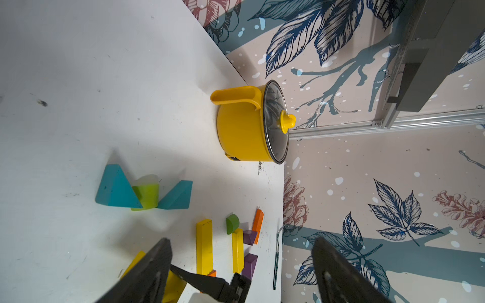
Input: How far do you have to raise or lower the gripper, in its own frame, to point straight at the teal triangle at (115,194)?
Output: Shift 3.5 cm down.
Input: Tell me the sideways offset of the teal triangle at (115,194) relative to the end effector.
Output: Approximately 13.5 cm left.
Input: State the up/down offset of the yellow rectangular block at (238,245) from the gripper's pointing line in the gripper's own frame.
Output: You need 29.5 cm down.
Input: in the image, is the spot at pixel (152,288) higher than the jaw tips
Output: No.
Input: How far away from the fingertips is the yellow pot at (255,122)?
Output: It measures 24.9 cm.
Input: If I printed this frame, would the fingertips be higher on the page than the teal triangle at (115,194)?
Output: No.
